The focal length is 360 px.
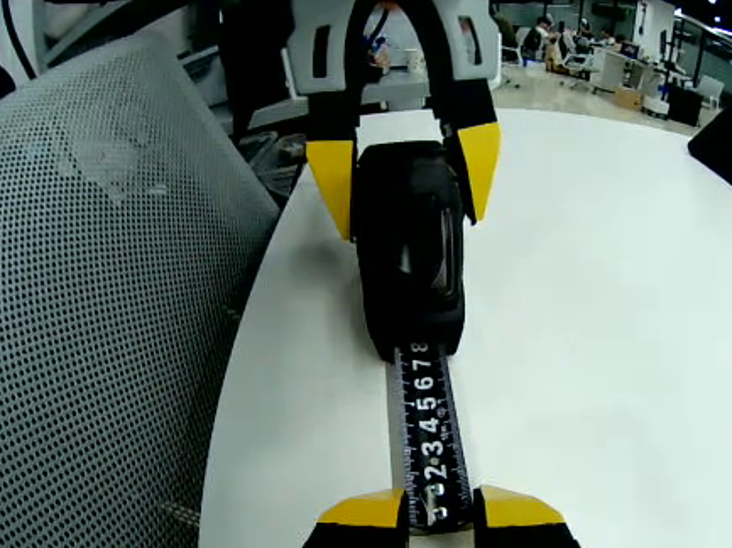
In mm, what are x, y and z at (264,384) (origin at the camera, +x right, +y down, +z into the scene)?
(-52, 53, 168)

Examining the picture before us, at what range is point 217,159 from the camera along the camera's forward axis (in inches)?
9.86

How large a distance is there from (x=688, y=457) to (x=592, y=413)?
56mm

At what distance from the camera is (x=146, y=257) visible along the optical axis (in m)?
0.177

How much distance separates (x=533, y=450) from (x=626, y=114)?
4.335 meters

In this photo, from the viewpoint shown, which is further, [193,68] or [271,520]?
[193,68]

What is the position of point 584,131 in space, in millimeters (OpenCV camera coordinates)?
(287, -210, 404)

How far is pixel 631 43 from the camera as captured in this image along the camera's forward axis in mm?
3225

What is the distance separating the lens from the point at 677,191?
27.0 cm

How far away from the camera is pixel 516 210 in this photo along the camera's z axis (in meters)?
0.253

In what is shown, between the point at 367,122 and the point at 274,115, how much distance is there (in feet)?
1.998

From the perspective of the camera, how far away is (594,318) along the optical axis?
0.166 meters

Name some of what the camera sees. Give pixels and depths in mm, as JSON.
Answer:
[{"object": "case", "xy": [408, 261], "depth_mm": 136}]

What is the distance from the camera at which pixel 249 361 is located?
0.593ft

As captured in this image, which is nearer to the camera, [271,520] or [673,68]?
[271,520]

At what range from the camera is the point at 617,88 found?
3.248m

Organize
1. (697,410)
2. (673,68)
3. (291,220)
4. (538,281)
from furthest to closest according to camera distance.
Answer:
1. (673,68)
2. (291,220)
3. (538,281)
4. (697,410)

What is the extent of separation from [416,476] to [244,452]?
0.257 feet
